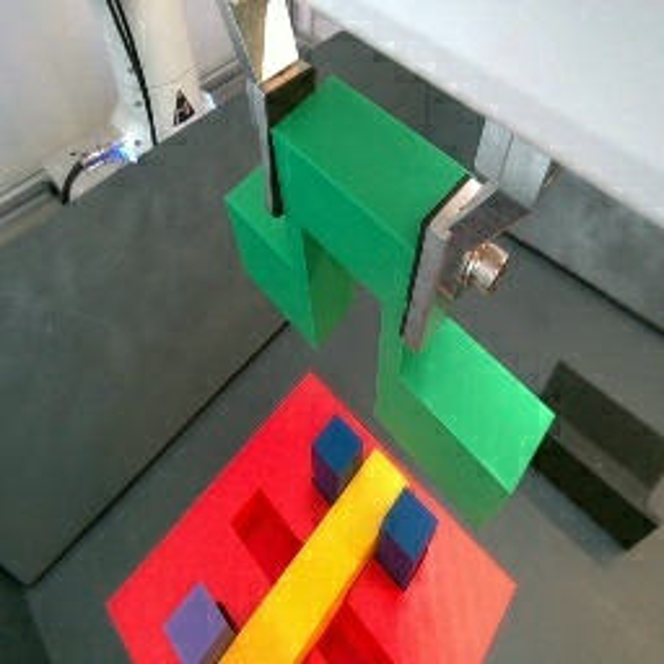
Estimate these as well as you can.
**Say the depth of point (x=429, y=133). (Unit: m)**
approximately 0.648 metres

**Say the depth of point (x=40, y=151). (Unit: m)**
approximately 0.719 metres

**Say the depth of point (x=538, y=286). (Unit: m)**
approximately 0.543 metres

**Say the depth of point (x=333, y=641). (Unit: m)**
approximately 0.318 metres

